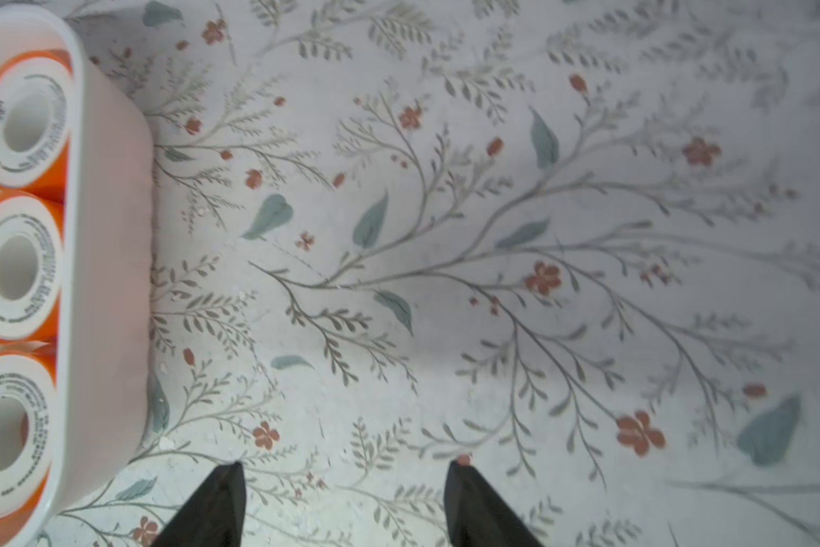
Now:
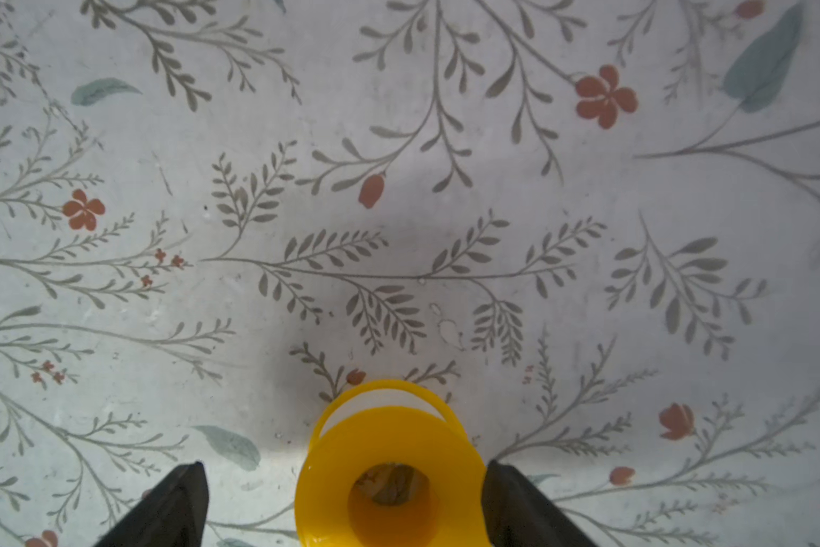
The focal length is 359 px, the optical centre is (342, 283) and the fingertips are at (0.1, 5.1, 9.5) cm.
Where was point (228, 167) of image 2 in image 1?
[363, 427]
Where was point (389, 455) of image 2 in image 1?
out of view
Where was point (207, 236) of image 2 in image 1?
[343, 471]
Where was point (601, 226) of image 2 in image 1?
[637, 529]
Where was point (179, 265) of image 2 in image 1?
[321, 486]
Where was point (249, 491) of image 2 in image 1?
out of view
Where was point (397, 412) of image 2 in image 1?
out of view
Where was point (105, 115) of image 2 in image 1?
[289, 377]
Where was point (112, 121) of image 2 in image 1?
[293, 382]
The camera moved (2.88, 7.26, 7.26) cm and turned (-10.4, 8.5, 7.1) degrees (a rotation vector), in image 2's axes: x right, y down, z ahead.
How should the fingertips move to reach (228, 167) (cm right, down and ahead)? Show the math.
In image 1: (363, 427)
Lens distortion: small, but non-square pixels can throw off triangulation
Depth ≈ 12.5 cm
Right of the camera ≈ -4.0 cm
Down from the camera ≈ -3.7 cm
Offset = (right, down, depth) - fingertips = (-4.0, -3.7, 12.5) - (0.1, 5.1, 9.5) = (-4.1, -8.8, 3.0) cm
Between the fingers? no
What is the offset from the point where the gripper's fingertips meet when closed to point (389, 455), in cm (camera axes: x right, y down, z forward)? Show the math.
In image 1: out of view, so can't triangulate
Depth ≈ 9.7 cm
Right of the camera ≈ 1.3 cm
Down from the camera ≈ 4.3 cm
Offset = (right, down, depth) - fingertips = (1.3, 4.3, 9.7) - (0.1, 5.1, 9.5) = (1.2, -0.8, 0.2) cm
Between the fingers? maybe
